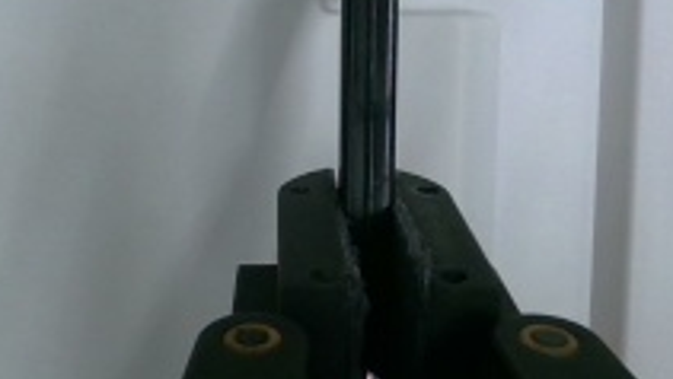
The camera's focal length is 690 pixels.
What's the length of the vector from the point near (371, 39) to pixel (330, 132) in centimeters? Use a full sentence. Between the point near (371, 39) and pixel (330, 132), the distance is 8.7 cm.
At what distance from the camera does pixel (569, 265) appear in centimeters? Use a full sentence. The camera sees pixel (569, 265) at a depth of 18.4 cm.
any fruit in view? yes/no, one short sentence No, there's no fruit in view.
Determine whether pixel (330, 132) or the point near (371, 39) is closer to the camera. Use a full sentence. Of pixel (330, 132) and the point near (371, 39), the camera is closer to the point near (371, 39).
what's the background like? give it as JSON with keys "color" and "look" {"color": "whitish grey", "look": "mostly plain, with soft shadows and a darker vertical band on the right"}
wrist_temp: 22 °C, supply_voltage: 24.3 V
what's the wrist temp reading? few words Wrist temp is 22 °C
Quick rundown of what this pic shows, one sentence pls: A black two-jaw gripper with a shiny dark rod upright between its jaws, in front of a pale backdrop.
